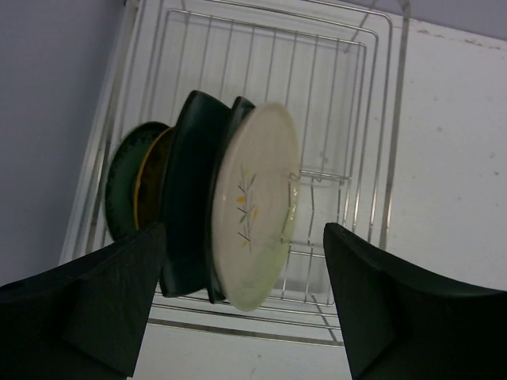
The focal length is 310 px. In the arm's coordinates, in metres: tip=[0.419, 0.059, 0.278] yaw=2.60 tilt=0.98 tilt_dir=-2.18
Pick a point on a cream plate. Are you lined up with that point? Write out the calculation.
Cream plate: at (254, 245)
Where the gripper would land if it went straight down: (237, 226)
Gap right in the image ~ 0.017 m
Gap up in the image ~ -0.018 m
Image right, in the arm's axes = (cos(yaw), sin(yaw)) = (cos(2.60), sin(2.60)) = (-0.857, 0.516)
Image up, in the arm's axes = (-sin(yaw), cos(yaw)) = (-0.516, -0.857)
Move = gap right * image right + gap up * image up = 0.017 * (-0.857, 0.516) + (-0.018) * (-0.516, -0.857) = (-0.005, 0.024) m
Target = tip + move = (0.419, 0.059) + (-0.005, 0.024) = (0.414, 0.083) m
Distance to move = sqrt((-0.005)**2 + 0.024**2) = 0.025 m
Lined up (within 0.02 m)? 0.025 >= 0.02, so no
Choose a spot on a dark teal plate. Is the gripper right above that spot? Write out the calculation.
Dark teal plate: at (200, 128)
Where the gripper would land if it went straight down: (237, 226)
Gap right in the image ~ -0.031 m
Gap up in the image ~ 0.078 m
Image right, in the arm's axes = (cos(yaw), sin(yaw)) = (cos(2.60), sin(2.60)) = (-0.857, 0.516)
Image up, in the arm's axes = (-sin(yaw), cos(yaw)) = (-0.516, -0.857)
Move = gap right * image right + gap up * image up = -0.031 * (-0.857, 0.516) + 0.078 * (-0.516, -0.857) = (-0.014, -0.083) m
Target = tip + move = (0.419, 0.059) + (-0.014, -0.083) = (0.405, -0.024) m
Distance to move = sqrt((-0.014)**2 + (-0.083)**2) = 0.084 m
Lined up (within 0.02 m)? 0.084 >= 0.02, so no
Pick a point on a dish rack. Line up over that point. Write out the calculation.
Dish rack: at (325, 58)
Where the gripper would land if it went straight down: (237, 226)
Gap right in the image ~ 0.131 m
Gap up in the image ~ 0.239 m
Image right, in the arm's axes = (cos(yaw), sin(yaw)) = (cos(2.60), sin(2.60)) = (-0.857, 0.516)
Image up, in the arm's axes = (-sin(yaw), cos(yaw)) = (-0.516, -0.857)
Move = gap right * image right + gap up * image up = 0.131 * (-0.857, 0.516) + 0.239 * (-0.516, -0.857) = (-0.236, -0.137) m
Target = tip + move = (0.419, 0.059) + (-0.236, -0.137) = (0.183, -0.078) m
Distance to move = sqrt((-0.236)**2 + (-0.137)**2) = 0.273 m
Lined up to begin with (within 0.02 m)? 0.273 >= 0.02, so no
